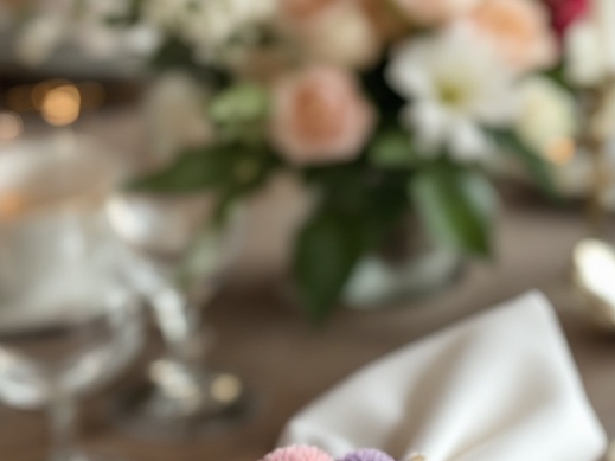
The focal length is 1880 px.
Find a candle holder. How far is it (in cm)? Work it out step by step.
Location: (601, 145)
Endpoints: (595, 234), (604, 75)
Size in the image = √((604 - 595)² + (234 - 75)²) = 159 px
Actual size ≈ 7.4 cm
Depth = focal length · actual size / size in the image = 1880 · 7.4 / 159 = 87.5 cm
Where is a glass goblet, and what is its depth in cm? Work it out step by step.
Location: (177, 309)
Endpoints: (166, 196), (189, 433)
Size in the image = √((189 - 166)² + (433 - 196)²) = 238 px
Actual size ≈ 10.3 cm
Depth = focal length · actual size / size in the image = 1880 · 10.3 / 238 = 81.4 cm
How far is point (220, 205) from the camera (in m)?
0.82
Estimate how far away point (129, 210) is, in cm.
78.7
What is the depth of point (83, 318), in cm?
72.8
